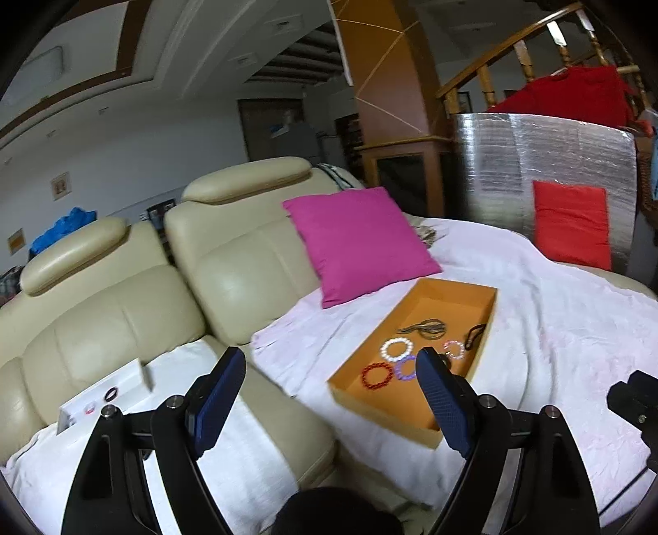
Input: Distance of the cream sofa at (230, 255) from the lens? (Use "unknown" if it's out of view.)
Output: About 0.697 metres from the camera.
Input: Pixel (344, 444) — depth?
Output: 0.422 metres from the camera.
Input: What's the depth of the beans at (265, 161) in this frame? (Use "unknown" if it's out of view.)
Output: unknown
